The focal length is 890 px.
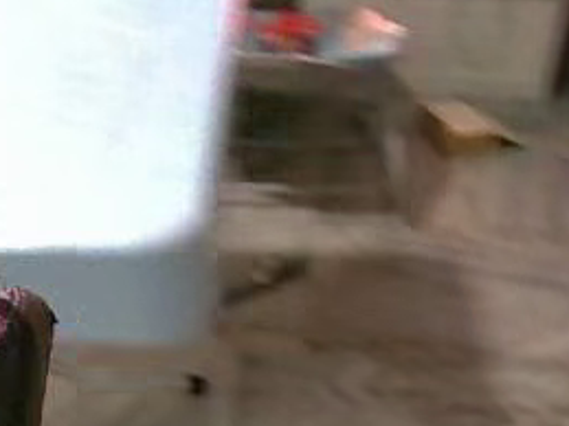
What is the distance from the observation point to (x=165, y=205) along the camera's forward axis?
1.008 ft

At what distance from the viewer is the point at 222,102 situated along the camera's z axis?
38.9 cm

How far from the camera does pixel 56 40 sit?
437mm

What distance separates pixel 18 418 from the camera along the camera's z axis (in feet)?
0.280

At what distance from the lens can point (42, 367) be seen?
96 mm

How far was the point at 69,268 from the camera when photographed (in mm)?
287

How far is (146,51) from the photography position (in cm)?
42.7

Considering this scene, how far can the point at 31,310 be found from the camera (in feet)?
0.297

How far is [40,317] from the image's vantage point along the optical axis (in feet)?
0.311
